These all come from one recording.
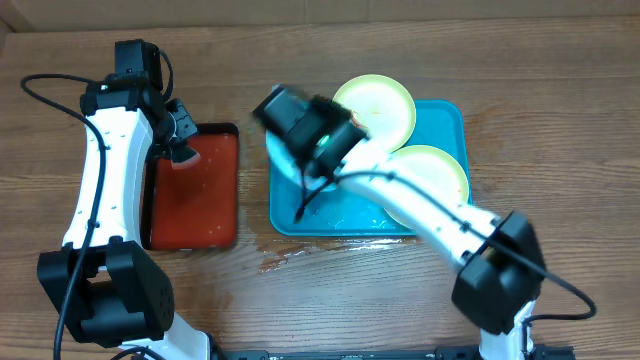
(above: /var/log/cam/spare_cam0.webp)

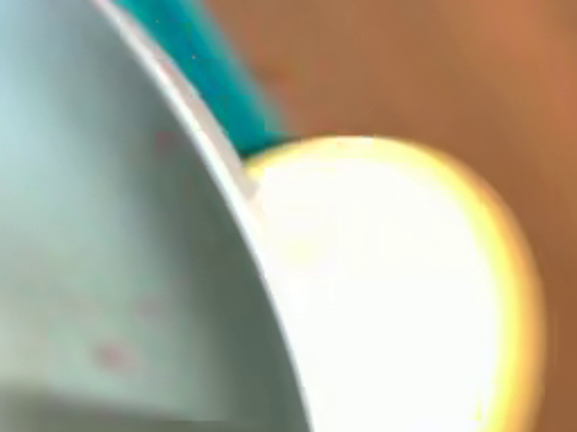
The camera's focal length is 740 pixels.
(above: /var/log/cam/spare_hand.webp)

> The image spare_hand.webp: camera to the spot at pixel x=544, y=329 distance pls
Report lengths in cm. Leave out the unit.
38.9
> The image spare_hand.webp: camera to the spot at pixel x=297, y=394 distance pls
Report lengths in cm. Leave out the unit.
10.7
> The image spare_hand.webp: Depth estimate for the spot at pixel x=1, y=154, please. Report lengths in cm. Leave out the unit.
11.7
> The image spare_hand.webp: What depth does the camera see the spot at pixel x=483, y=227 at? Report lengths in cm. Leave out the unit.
31.4
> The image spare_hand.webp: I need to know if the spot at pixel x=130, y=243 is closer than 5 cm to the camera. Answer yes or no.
no
